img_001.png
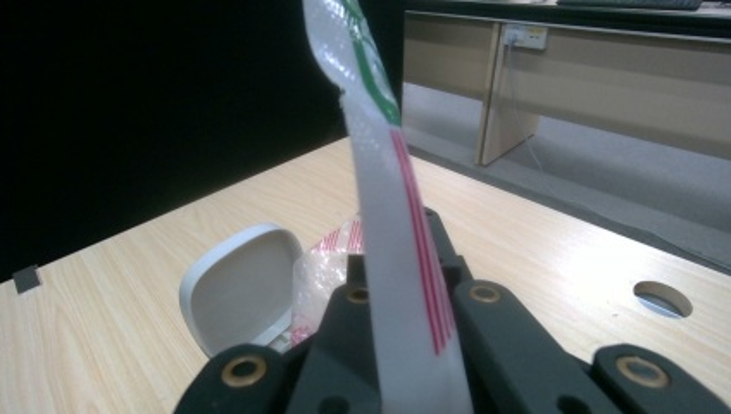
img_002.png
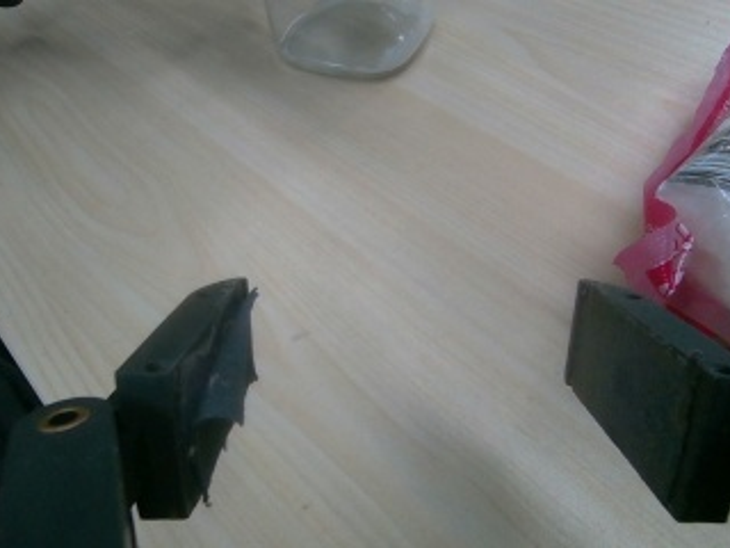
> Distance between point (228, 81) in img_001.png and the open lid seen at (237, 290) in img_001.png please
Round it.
about 24in
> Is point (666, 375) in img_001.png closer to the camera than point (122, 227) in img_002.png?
yes
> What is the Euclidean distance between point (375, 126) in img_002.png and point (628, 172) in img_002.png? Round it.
about 4in
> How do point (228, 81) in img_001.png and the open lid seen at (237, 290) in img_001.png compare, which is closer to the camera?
the open lid seen at (237, 290) in img_001.png
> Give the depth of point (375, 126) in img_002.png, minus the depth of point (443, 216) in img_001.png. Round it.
-11in
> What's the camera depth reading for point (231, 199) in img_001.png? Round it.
about 22in
